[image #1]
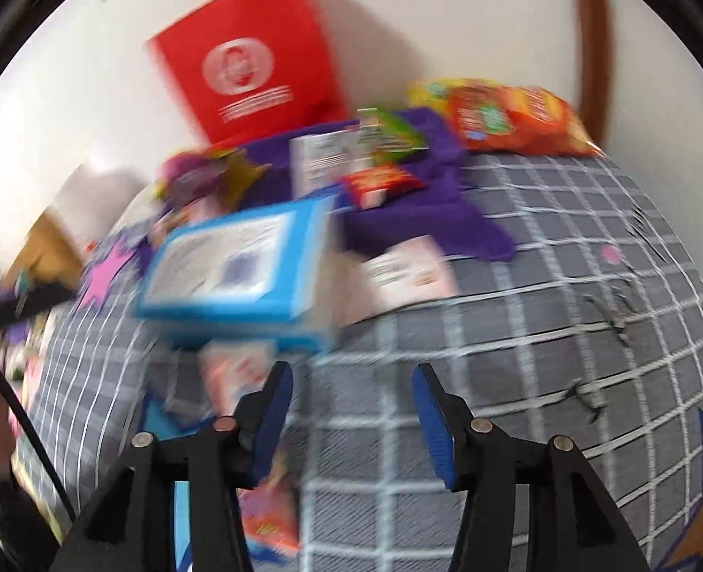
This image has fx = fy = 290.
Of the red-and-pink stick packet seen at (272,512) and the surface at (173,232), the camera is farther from the surface at (173,232).
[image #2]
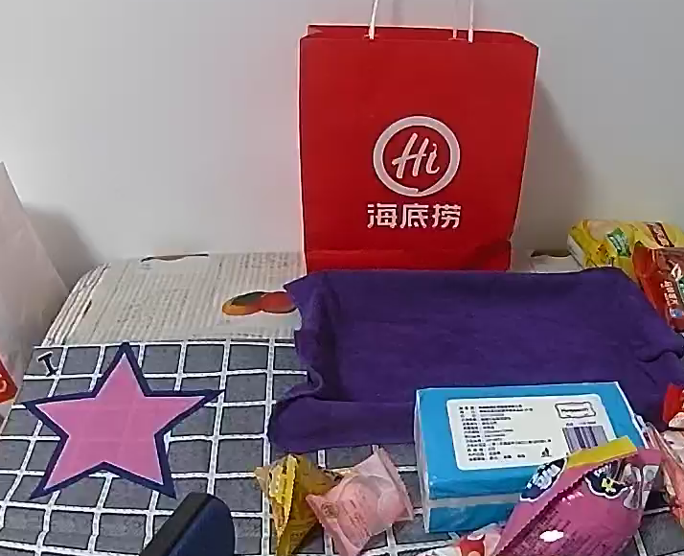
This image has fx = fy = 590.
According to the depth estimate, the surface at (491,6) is 605 mm from the camera.
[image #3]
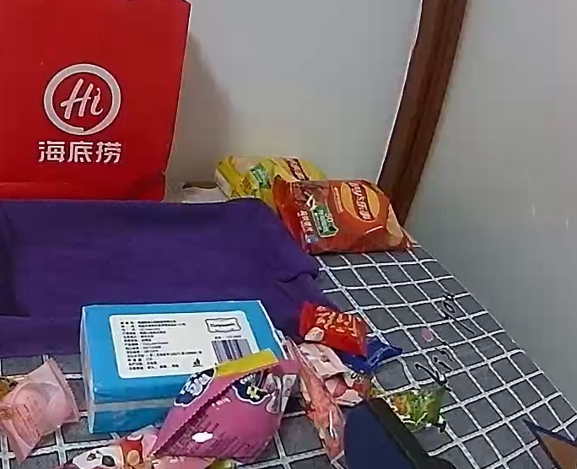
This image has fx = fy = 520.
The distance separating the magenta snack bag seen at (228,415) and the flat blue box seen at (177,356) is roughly 75 mm.
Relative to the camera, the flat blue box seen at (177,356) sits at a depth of 370 mm.
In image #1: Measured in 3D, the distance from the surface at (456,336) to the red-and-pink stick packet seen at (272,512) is 145 mm.
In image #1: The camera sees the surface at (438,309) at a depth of 180 mm.
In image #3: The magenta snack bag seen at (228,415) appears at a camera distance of 315 mm.
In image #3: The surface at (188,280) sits 541 mm from the camera.
